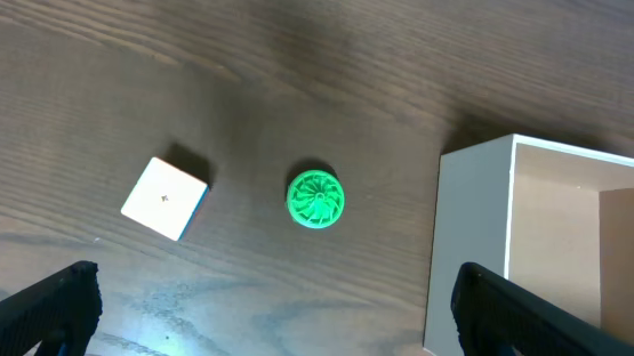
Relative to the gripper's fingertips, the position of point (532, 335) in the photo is lower.
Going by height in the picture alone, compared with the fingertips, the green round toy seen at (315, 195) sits higher.
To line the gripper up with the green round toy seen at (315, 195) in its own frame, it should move 4.0cm to the right and 10.8cm down.
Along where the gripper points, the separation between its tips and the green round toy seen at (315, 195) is 20.8cm.
